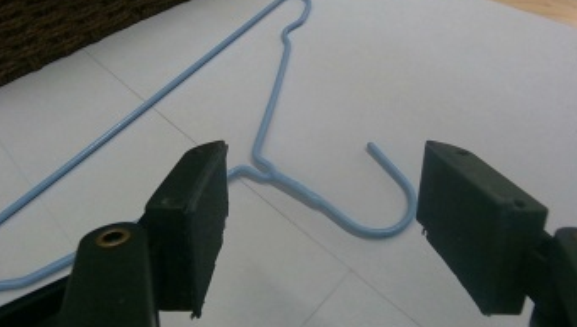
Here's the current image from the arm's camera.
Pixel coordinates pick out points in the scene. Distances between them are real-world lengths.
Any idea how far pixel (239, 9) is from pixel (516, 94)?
0.250 metres
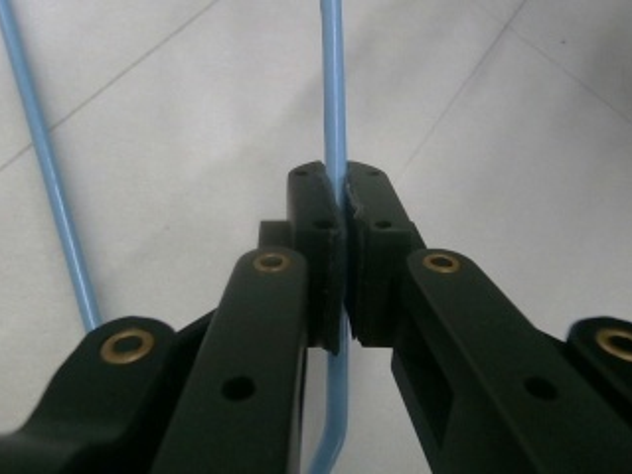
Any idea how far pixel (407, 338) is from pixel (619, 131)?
0.169 metres
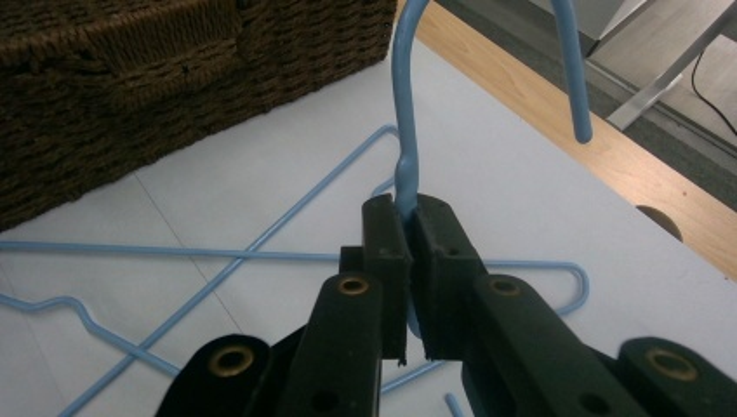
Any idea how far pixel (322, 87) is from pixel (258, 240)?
0.157 metres
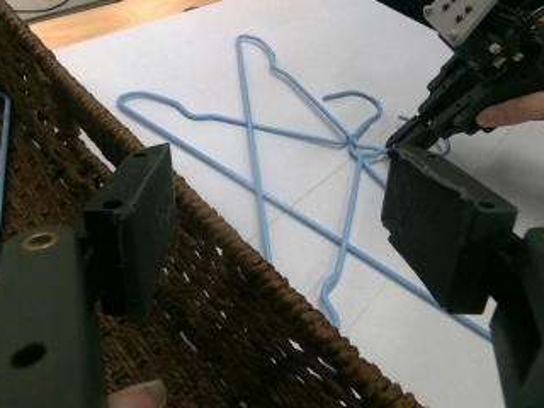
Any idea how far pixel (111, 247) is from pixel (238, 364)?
0.115 metres
